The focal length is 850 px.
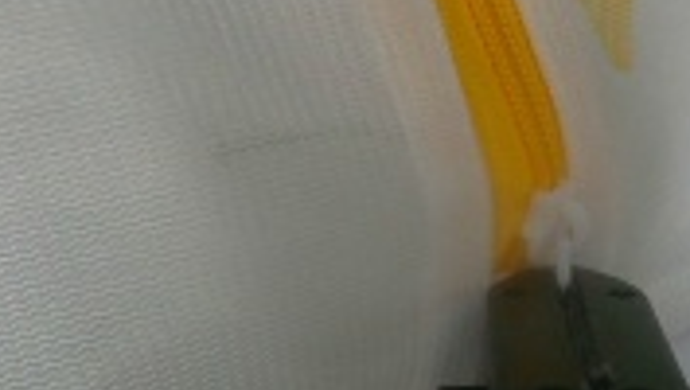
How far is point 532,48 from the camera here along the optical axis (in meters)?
0.101

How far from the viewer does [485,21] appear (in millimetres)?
100

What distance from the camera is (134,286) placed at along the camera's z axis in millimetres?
94

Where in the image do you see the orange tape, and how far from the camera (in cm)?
[481, 13], 10.0 cm

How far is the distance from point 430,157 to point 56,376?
0.047m

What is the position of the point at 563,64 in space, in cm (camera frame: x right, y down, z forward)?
(2.7, -1.6, 10.5)

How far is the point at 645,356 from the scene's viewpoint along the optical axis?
0.082 metres

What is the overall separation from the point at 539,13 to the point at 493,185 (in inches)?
0.84

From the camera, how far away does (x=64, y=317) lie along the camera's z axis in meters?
0.093

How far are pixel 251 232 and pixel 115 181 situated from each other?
1.5 cm

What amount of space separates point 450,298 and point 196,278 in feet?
0.099

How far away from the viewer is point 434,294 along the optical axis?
0.336 ft

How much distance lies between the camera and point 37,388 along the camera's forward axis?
93 millimetres

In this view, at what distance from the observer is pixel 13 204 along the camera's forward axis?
0.094m

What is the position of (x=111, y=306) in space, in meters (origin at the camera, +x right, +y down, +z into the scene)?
(-0.024, 0.012, 0.094)
